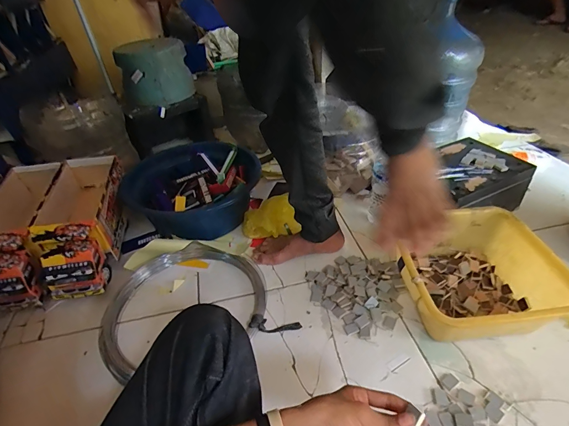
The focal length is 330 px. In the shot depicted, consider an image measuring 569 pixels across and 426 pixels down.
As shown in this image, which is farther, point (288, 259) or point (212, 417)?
point (288, 259)

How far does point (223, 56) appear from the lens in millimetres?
1341

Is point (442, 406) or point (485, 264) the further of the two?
point (485, 264)

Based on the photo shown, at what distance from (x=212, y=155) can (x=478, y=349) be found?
2.789 feet

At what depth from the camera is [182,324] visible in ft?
1.398

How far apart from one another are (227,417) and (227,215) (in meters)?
0.509

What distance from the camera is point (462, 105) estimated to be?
101.2 cm

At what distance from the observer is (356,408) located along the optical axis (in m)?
0.350

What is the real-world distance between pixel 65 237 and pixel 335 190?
0.650 metres

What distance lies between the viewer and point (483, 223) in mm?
707

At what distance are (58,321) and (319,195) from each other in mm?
609

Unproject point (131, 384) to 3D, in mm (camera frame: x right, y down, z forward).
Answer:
(-187, 210, 405)

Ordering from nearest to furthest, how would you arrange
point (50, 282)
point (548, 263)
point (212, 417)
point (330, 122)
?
point (212, 417) → point (548, 263) → point (50, 282) → point (330, 122)

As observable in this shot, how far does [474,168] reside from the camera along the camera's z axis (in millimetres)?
813

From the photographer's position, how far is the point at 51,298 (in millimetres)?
701

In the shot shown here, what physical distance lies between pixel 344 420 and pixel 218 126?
3.575 ft

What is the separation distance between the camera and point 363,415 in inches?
13.68

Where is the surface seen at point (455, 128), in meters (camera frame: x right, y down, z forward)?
(0.534, -0.265, 1.036)

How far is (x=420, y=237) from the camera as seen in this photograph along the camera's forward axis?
0.389 meters

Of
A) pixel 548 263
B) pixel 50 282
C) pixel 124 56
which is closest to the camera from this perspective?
pixel 548 263

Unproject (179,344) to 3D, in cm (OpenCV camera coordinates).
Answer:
(-12.5, 15.7, 39.6)

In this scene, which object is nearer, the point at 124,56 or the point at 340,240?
the point at 340,240

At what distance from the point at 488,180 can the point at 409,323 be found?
1.291 feet
